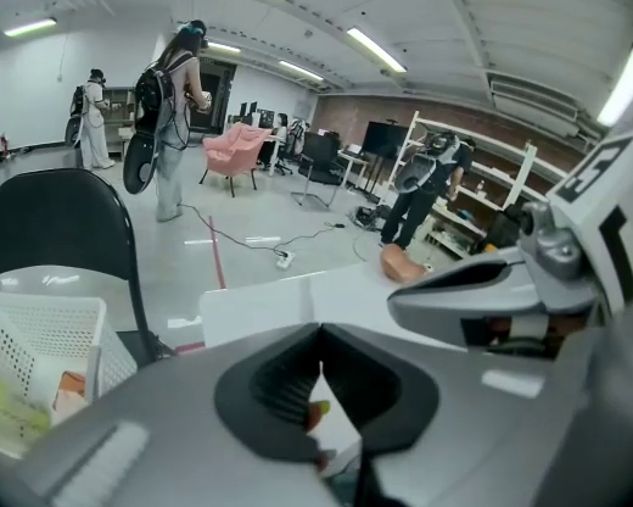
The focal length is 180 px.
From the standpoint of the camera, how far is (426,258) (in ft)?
7.083

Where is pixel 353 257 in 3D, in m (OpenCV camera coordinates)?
(0.353, 0.044, 1.726)

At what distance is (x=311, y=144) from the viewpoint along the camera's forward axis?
2.240 meters

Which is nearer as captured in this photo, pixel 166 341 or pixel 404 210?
pixel 166 341

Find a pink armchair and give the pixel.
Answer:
(237, 151)

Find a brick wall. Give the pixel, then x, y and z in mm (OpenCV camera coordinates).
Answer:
(342, 115), at (788, -4116, 4539)

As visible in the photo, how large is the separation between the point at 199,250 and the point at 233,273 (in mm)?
341

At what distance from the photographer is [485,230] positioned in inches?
82.32

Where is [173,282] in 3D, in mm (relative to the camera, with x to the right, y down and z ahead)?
(-838, 187, 925)

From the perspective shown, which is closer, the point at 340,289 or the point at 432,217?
the point at 340,289

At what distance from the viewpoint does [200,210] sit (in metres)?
1.600

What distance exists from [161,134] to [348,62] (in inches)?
170.04

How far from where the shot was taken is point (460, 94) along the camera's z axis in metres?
2.103

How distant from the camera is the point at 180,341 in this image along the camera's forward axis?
27.57 inches

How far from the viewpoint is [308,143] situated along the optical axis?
7.281ft

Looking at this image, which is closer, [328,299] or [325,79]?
[328,299]

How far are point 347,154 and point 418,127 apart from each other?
1774mm

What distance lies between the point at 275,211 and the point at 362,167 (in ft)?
10.457

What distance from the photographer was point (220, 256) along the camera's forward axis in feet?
3.995
